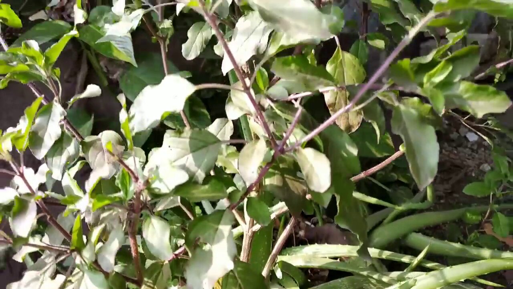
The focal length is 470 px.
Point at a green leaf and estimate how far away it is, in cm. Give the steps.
Pixel: (417, 140)
Edge pixels: (405, 100), (429, 183)
Apparent size = √((429 - 405)² + (183 - 100)²) = 86 px
Actual size ≈ 5.0 cm
Distance = focal length · actual size / apparent size = 470 · 5.0 / 86 = 27.3 cm
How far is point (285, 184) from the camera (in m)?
0.346
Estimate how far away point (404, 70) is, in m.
0.267
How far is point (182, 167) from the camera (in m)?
0.321
